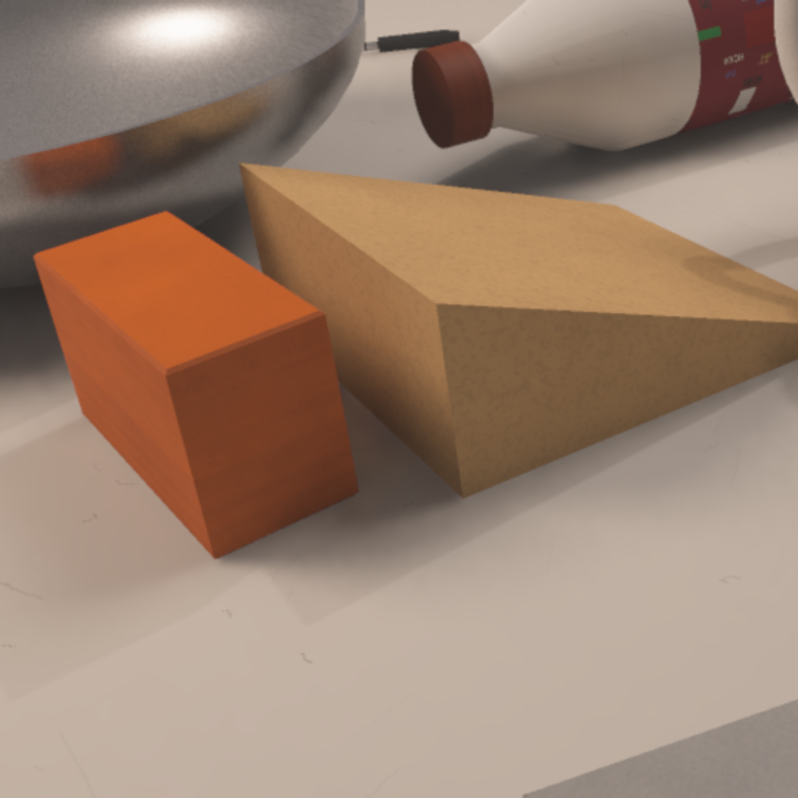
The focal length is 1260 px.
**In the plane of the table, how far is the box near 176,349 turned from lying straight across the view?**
58 deg

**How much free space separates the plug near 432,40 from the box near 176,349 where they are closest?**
27.8 centimetres

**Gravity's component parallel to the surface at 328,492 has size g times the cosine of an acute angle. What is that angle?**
0 deg

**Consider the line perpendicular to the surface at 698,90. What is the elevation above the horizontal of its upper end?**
17 deg

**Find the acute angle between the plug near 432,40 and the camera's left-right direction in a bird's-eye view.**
3 deg

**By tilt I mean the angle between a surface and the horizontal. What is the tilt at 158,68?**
38 deg

